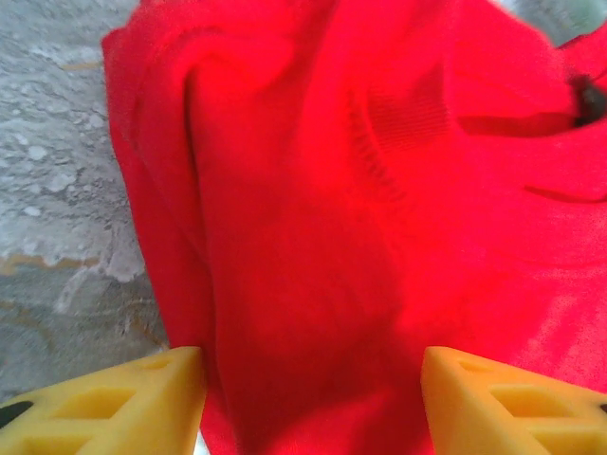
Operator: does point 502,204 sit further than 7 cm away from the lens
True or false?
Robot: True.
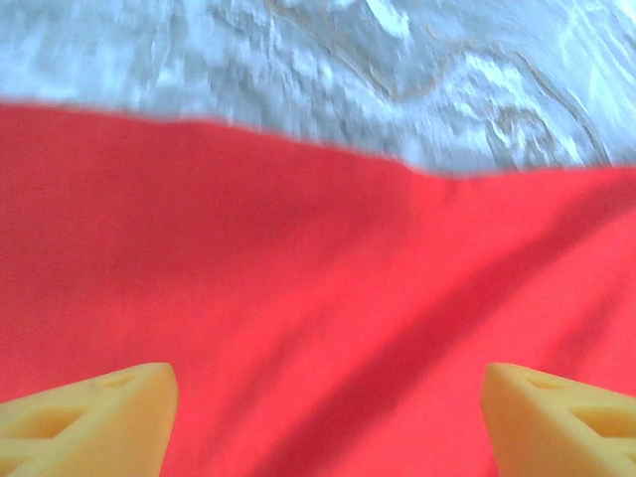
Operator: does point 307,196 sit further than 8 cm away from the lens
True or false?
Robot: True.
